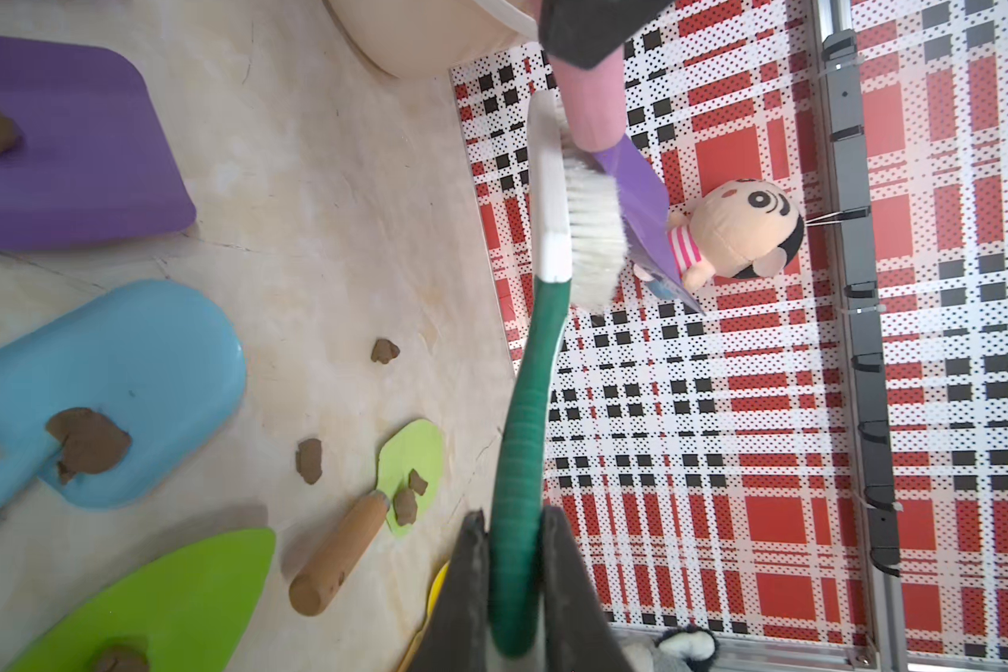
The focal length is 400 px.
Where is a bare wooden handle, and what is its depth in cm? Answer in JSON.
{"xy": [319, 580], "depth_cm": 21.3}
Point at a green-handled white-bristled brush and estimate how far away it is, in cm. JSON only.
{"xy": [577, 220], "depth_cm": 12.5}
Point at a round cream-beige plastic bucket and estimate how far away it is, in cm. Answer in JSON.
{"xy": [426, 17], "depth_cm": 32.5}
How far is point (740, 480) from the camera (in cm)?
58.8
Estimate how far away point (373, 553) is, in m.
0.299
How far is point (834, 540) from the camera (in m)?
0.555
